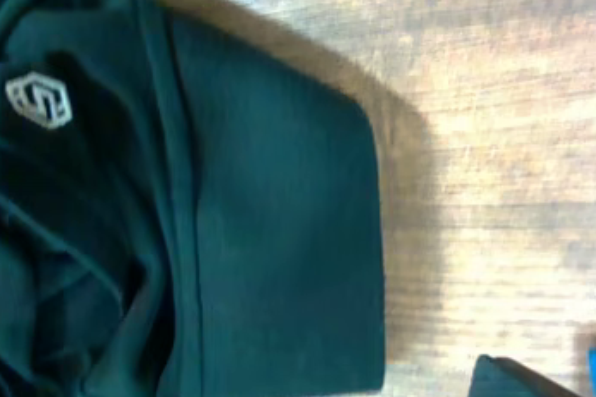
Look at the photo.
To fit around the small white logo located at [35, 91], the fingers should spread 0.8 inches.
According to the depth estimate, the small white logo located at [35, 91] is 6.4 inches from the camera.
